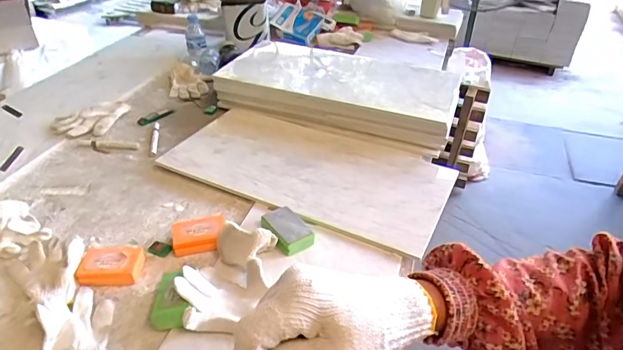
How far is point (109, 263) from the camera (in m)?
0.752
